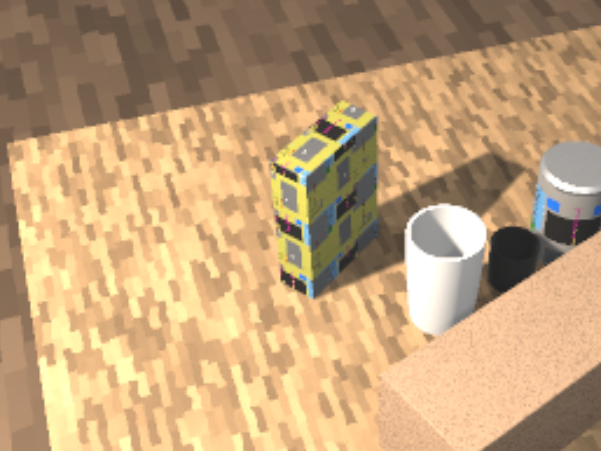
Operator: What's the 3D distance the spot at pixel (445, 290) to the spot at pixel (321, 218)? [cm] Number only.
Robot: 13.0
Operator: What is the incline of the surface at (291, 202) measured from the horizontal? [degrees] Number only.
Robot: 90
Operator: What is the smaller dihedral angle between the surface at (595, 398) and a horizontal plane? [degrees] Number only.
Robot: 90
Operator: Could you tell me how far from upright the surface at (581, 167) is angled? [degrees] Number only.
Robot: 90
